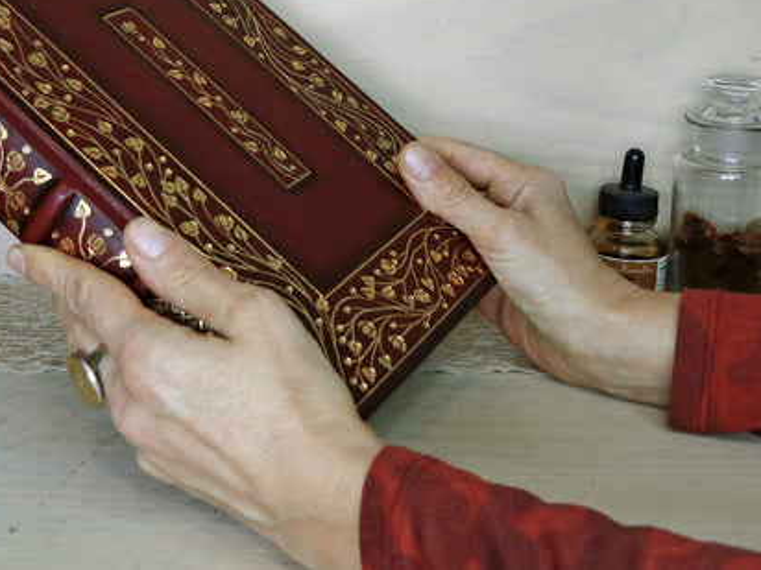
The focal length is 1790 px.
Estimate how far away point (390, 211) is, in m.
0.747
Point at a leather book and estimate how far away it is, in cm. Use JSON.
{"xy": [148, 113], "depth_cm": 70.8}
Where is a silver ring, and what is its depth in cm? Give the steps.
Location: (87, 375)
Endpoints: (85, 355), (93, 408)
Size in the image = √((93 − 85)² + (408 − 355)²) = 54 px
Actual size ≈ 2.0 cm
Depth = focal length × actual size / size in the image = 1790 × 2.0 / 54 = 66.3 cm
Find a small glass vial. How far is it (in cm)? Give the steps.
Location: (630, 227)
Endpoints: (627, 152), (641, 286)
Size in the image = √((641 − 627)² + (286 − 152)²) = 135 px
Actual size ≈ 6.3 cm
Depth = focal length × actual size / size in the image = 1790 × 6.3 / 135 = 83.5 cm
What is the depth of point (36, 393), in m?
0.769
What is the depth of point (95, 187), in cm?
66.1
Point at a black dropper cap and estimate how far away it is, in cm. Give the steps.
Location: (630, 192)
Endpoints: (627, 220), (634, 150)
Size in the image = √((634 − 627)² + (220 − 150)²) = 70 px
Actual size ≈ 3.3 cm
Depth = focal length × actual size / size in the image = 1790 × 3.3 / 70 = 84.4 cm
